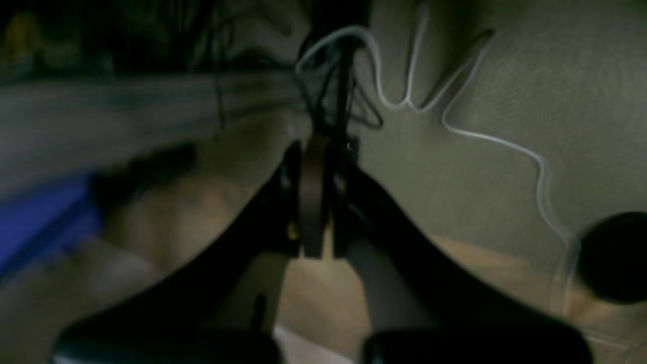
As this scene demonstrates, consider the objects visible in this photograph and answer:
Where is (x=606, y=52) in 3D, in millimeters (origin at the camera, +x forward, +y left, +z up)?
(205, -212, 98)

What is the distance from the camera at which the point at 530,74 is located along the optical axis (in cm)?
22.8

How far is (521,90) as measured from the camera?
23.4 cm

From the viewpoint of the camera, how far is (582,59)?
212 mm

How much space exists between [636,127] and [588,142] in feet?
0.102

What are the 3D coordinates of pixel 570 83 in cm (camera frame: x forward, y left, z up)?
(21.9, -19.7, 8.0)

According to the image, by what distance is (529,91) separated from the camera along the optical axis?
0.762 feet

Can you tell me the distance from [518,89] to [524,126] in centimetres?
3.3

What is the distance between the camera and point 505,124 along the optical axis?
0.248 m

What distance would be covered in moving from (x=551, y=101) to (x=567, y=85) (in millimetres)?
15

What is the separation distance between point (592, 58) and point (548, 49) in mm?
31

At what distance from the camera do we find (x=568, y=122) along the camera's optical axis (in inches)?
9.03

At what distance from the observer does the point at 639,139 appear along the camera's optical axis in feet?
0.709

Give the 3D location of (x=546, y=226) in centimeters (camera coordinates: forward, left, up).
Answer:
(26.6, -21.4, -4.2)

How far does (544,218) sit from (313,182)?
0.276 metres

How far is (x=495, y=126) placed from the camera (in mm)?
252

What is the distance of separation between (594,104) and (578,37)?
0.055 m

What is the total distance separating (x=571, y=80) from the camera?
218 mm
